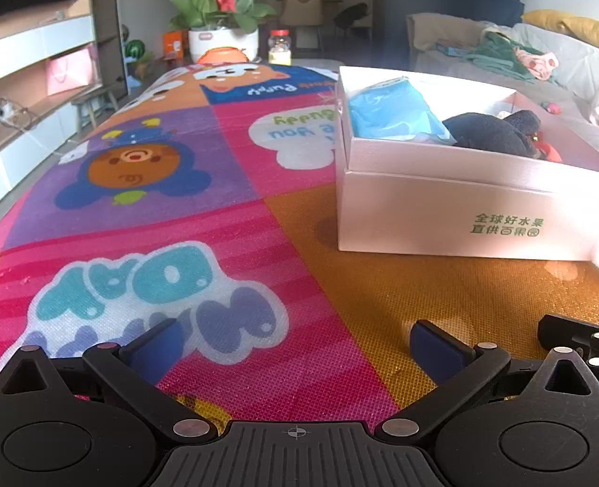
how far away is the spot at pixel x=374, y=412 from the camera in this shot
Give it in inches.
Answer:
roughly 5.0 inches
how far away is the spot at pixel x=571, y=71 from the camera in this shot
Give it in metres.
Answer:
roughly 1.153 metres
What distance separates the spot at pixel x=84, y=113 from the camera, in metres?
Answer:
roughly 1.858 metres
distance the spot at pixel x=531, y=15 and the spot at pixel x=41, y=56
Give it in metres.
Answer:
roughly 2.855 metres
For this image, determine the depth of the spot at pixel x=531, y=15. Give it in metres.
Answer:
roughly 1.398 metres
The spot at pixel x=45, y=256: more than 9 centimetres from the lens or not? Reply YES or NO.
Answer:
YES
